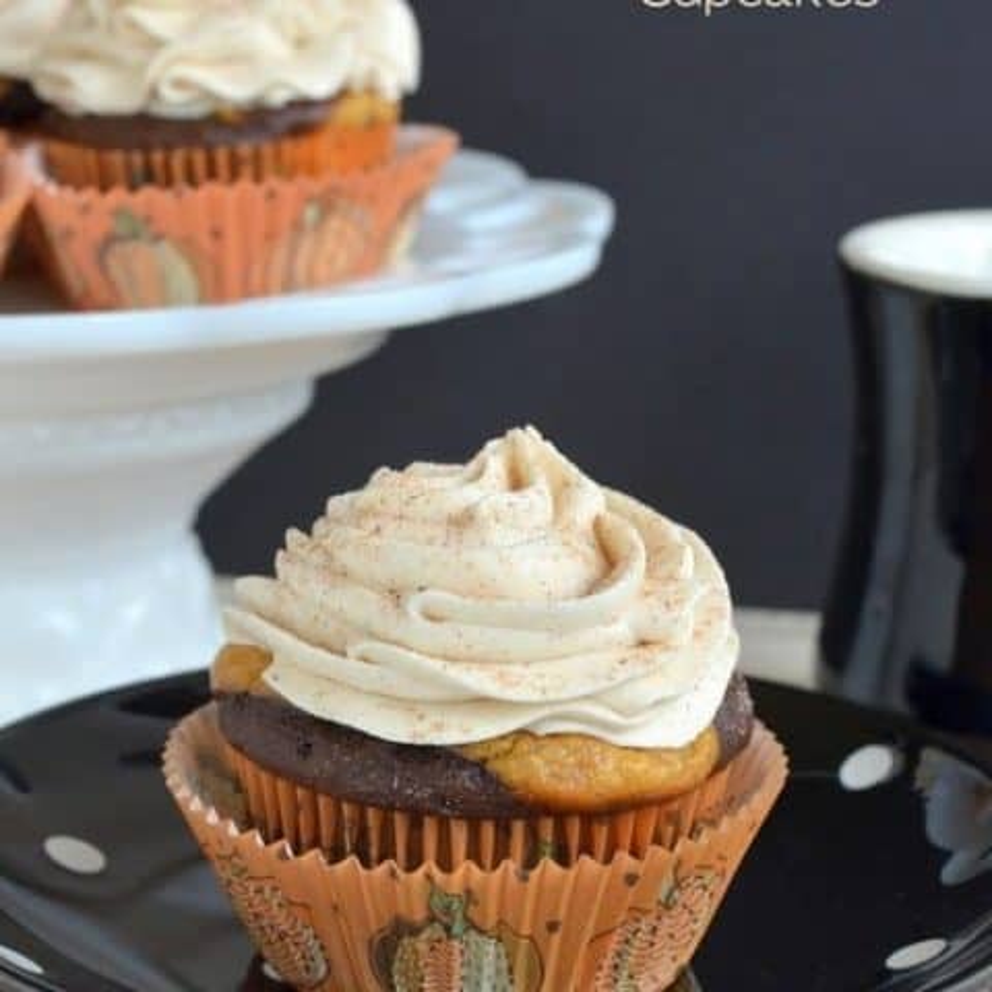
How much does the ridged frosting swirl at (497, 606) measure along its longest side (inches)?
I'd put the ridged frosting swirl at (497, 606) at 2.4 in.
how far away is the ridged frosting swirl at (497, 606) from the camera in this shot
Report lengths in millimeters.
It's roughly 417 mm from the lens.
